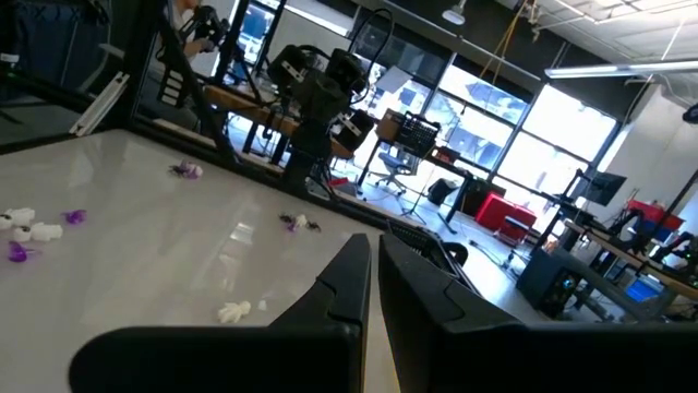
Which is more close to camera, the spot at (159, 218) or the spot at (325, 88)?
Options: the spot at (325, 88) | the spot at (159, 218)
-> the spot at (159, 218)
How far off is the spot at (67, 175) from whoever took this picture?
Options: 30.1 cm | 42.3 cm
-> 42.3 cm
What is the distance between the camera and the spot at (620, 66)?
Options: 575.5 cm | 270.8 cm
-> 270.8 cm
From where this photo was taken, how far away is the spot at (43, 178)?
Options: 39.6 cm | 25.0 cm
-> 39.6 cm
What depth would a depth sensor at the camera report for the spot at (594, 262)?
Options: 137.8 cm | 211.0 cm
-> 211.0 cm
From the viewpoint of this shot, is the spot at (553, 299) under 500 cm away?
Options: No | Yes
-> Yes
Report the point-to-point distance between the spot at (620, 66) and the spot at (325, 88).
Options: 210.9 cm | 140.2 cm | 317.2 cm | 93.2 cm
-> 317.2 cm
